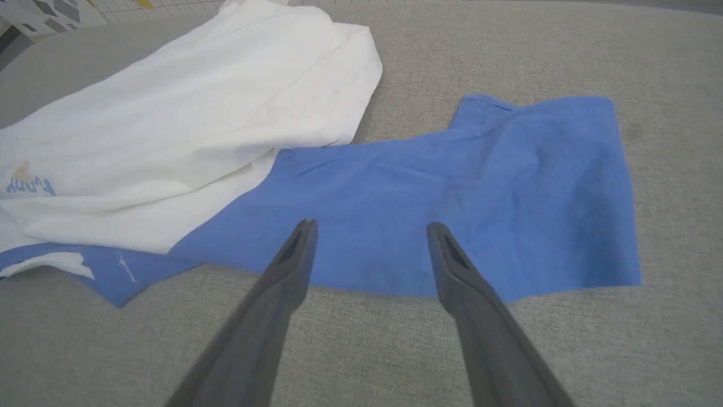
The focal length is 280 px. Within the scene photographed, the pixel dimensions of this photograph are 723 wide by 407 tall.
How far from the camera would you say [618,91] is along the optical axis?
0.675 feet

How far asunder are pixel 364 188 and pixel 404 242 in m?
0.04

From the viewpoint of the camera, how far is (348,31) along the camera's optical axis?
24.3 cm

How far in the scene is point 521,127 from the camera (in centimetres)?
17.7

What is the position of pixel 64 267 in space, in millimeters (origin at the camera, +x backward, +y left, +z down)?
(-174, 196, 43)

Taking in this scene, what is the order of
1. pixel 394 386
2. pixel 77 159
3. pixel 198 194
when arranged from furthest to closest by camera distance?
1. pixel 77 159
2. pixel 198 194
3. pixel 394 386

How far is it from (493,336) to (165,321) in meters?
0.20

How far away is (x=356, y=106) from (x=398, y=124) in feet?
0.11

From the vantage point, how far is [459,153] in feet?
0.60

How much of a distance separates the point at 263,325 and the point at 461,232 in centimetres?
12.4

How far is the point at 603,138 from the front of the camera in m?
0.16

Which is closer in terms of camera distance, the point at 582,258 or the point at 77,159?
the point at 582,258

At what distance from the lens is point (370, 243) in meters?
0.17

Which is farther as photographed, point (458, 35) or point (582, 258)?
point (458, 35)

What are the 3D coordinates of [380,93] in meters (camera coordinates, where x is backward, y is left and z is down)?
(-0.228, -0.016, -0.089)

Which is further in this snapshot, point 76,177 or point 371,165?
point 76,177

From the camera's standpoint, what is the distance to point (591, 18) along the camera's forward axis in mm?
255

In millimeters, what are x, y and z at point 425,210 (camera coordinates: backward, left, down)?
(-171, -39, 5)

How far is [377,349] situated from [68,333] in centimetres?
21.3

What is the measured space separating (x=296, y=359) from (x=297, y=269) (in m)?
0.10

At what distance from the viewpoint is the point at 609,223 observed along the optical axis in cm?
15.0

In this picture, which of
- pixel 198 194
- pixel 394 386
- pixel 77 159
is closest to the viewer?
pixel 394 386

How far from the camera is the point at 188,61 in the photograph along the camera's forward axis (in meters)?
0.25
